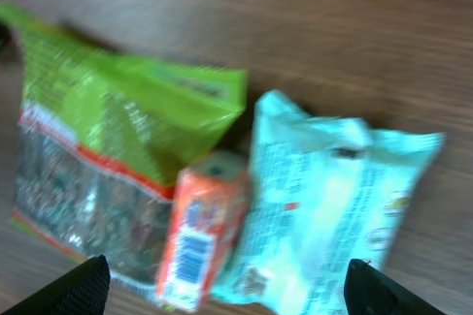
[request] Vertically, in the tool's frame, how far is it from the tool tip's line to the snack bag located at x=126, y=115?
[reply] 2.4 centimeters up
[request] does the tool need to go right to center on the snack bag located at x=126, y=115
Write 1 for yes and 0 for no.
[reply] 0
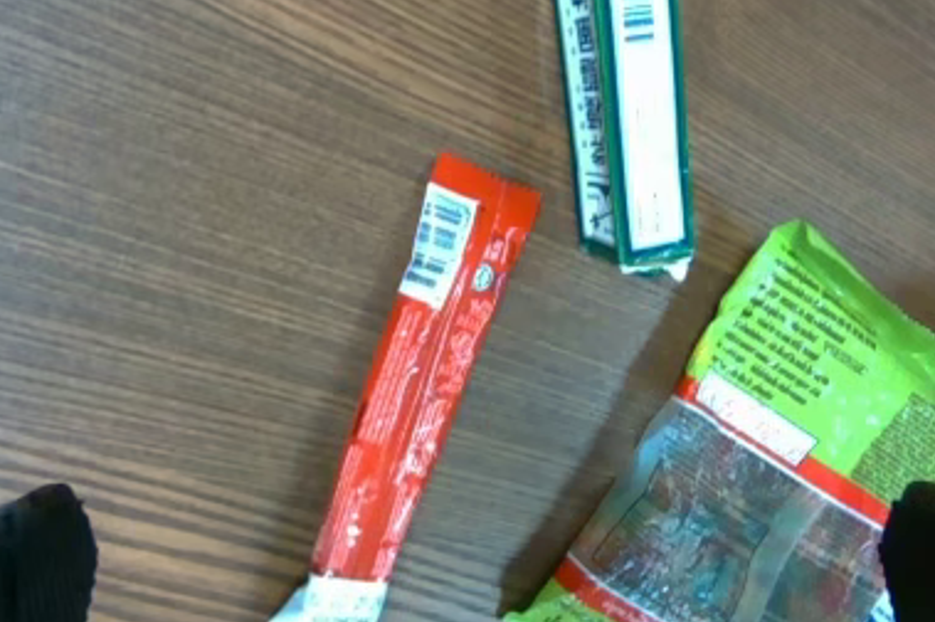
[request] Vertically, in the tool's frame, how far is it from the tool tip's line to the snack bag located at x=714, y=588?
[reply] 15.1 centimeters down
[request] does the tool need to go right to center on the snack bag located at x=714, y=588
Write 1 for yes and 0 for no.
[reply] 1
